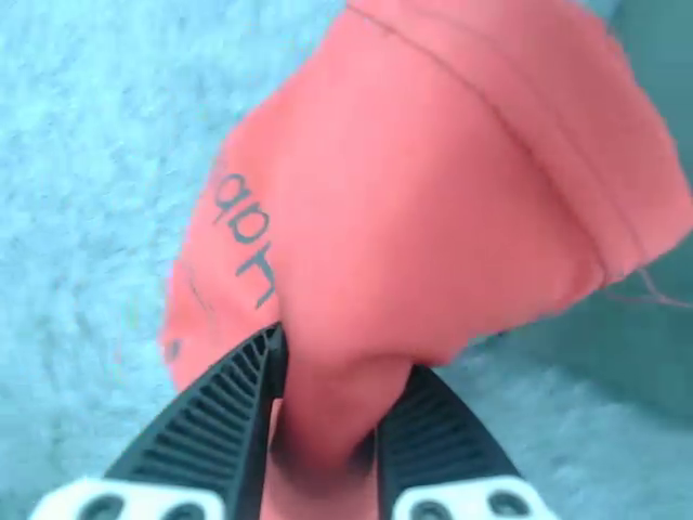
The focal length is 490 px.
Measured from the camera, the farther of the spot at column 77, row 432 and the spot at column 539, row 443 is the spot at column 77, row 432.
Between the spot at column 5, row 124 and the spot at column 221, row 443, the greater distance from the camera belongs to the spot at column 5, row 124.
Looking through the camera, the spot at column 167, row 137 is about 242mm away.
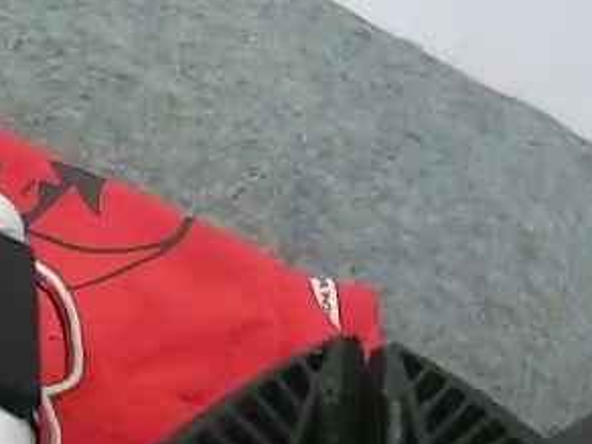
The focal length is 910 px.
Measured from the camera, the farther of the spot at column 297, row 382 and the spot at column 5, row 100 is the spot at column 5, row 100.
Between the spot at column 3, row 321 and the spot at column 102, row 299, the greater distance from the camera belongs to the spot at column 102, row 299.
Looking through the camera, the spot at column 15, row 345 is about 157mm away.
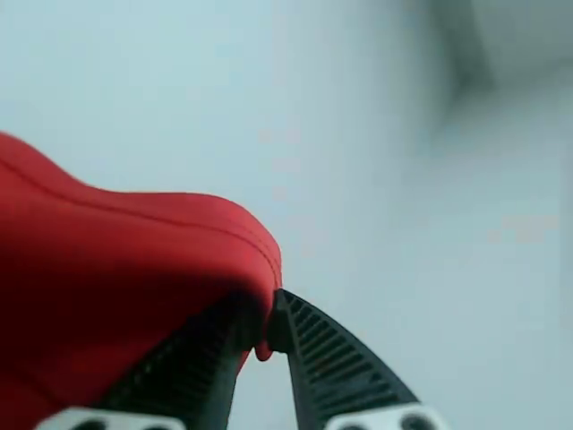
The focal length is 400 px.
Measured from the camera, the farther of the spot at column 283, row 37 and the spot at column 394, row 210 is the spot at column 394, row 210.
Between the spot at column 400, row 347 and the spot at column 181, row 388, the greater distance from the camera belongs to the spot at column 400, row 347.
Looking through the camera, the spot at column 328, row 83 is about 633mm away.
